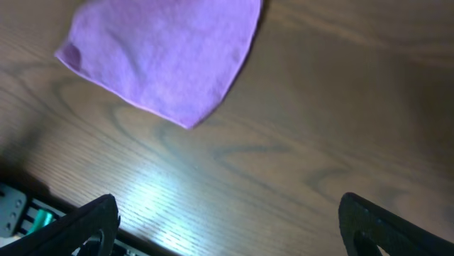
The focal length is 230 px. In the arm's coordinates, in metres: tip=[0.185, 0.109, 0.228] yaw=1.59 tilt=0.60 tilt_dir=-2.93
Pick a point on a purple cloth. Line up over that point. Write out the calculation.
Purple cloth: at (159, 49)
Going straight down, the gripper lands at: (247, 178)
Offset right in the image ≈ -0.141 m
Offset up in the image ≈ 0.204 m
Image right, in the arm's axes = (cos(yaw), sin(yaw)) = (cos(1.59), sin(1.59)) = (-0.019, 1.000)
Image up, in the arm's axes = (-sin(yaw), cos(yaw)) = (-1.000, -0.019)
Move = offset right × image right + offset up × image up = -0.141 × (-0.019, 1.000) + 0.204 × (-1.000, -0.019) = (-0.201, -0.145) m
New position = tip + move = (0.185, 0.109) + (-0.201, -0.145) = (-0.016, -0.036) m
Distance to move = √((-0.201)² + (-0.145)²) = 0.248 m
Lined up before moving (within 0.02 m)? 0.248 ≥ 0.02, so no
